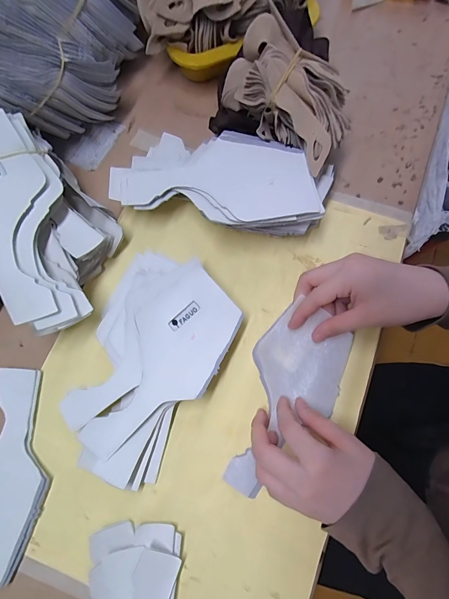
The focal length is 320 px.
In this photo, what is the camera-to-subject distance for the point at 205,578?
0.276 meters

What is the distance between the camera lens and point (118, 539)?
0.922ft

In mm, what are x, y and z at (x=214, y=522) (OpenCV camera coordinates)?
(-9, 207, 286)

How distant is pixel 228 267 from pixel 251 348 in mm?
91

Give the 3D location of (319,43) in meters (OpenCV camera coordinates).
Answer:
(0.113, -0.300, 0.388)

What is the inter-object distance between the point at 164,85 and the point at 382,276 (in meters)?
0.365

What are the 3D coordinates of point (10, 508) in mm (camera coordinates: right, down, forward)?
(-195, 192, 294)

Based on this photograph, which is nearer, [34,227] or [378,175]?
[34,227]

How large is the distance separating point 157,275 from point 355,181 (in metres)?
0.255

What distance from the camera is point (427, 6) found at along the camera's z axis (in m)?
0.447

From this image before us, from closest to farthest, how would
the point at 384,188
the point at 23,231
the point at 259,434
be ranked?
the point at 259,434
the point at 23,231
the point at 384,188

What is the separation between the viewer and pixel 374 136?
15.31 inches

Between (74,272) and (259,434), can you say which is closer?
(259,434)

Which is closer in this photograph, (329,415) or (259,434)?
(259,434)

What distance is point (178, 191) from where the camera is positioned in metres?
0.344

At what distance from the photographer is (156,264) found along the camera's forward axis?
347 mm

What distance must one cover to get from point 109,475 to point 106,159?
0.352 meters

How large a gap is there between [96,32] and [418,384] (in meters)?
0.647

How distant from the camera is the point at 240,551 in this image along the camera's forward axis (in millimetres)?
278

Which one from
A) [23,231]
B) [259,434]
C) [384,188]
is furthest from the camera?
[384,188]

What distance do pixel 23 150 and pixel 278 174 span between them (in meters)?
0.247

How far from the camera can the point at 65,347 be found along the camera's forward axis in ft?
1.111

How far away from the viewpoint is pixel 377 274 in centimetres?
27.2
